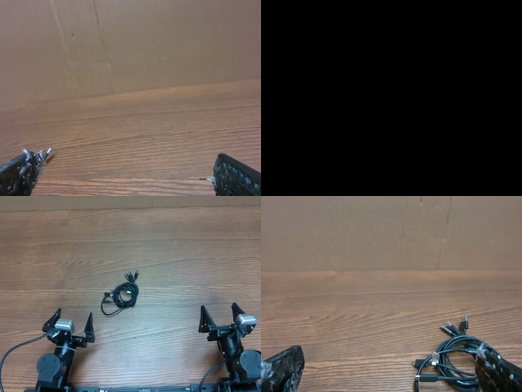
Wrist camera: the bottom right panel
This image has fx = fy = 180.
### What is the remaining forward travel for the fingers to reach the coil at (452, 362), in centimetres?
14.0 centimetres

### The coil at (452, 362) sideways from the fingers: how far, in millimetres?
98 millimetres right

